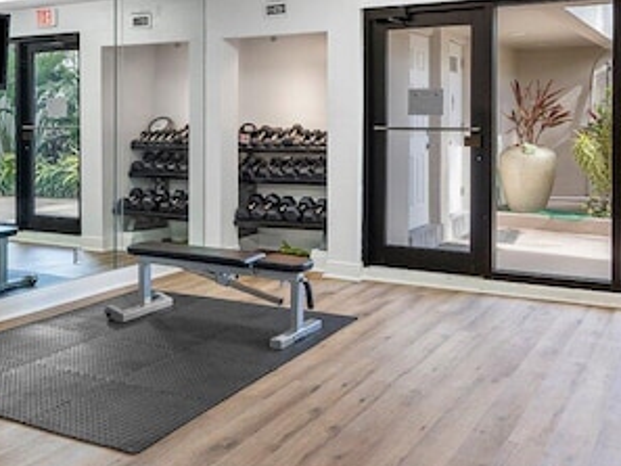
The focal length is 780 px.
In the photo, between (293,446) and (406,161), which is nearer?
(293,446)

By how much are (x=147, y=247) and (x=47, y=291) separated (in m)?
0.92

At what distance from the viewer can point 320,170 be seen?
673 centimetres

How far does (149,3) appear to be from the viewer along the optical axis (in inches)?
233

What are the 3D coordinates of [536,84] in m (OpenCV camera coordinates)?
(2.68, -1.79, 9.43)

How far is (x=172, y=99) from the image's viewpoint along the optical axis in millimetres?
6543

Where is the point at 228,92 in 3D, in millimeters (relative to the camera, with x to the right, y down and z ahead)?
(-723, -1237, 6721)

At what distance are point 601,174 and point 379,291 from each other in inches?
113

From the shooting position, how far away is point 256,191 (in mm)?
7062

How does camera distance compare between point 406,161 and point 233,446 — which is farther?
point 406,161

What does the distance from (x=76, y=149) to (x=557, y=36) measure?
18.3 feet

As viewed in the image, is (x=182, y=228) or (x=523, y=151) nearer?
(x=182, y=228)

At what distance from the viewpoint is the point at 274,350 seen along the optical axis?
437 cm

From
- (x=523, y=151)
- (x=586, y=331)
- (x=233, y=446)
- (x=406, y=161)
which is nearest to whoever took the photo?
(x=233, y=446)

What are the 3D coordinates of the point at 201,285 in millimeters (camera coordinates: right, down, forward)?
(-864, 405, 6118)

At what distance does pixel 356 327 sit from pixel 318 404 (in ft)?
4.37

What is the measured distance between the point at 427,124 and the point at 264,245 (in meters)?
2.08

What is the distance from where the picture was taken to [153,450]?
307 cm

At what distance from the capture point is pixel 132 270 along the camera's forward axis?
607cm

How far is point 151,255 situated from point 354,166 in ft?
6.73

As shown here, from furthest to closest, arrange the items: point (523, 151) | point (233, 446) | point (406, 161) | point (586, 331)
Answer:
point (523, 151)
point (406, 161)
point (586, 331)
point (233, 446)

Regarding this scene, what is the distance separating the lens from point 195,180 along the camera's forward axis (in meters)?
6.68

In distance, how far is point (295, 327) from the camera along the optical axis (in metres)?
4.53
